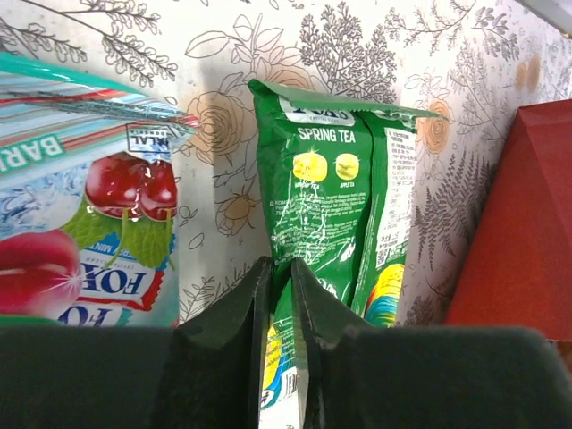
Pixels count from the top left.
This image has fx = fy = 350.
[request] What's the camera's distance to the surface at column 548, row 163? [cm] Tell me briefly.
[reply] It's roughly 26.9 cm from the lens.
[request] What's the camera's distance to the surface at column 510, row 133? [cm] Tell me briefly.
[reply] It's roughly 34.4 cm from the lens.
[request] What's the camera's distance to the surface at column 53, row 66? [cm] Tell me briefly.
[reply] It's roughly 9.2 cm from the lens.
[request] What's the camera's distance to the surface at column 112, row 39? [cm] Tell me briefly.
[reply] It's roughly 11.4 cm from the lens.
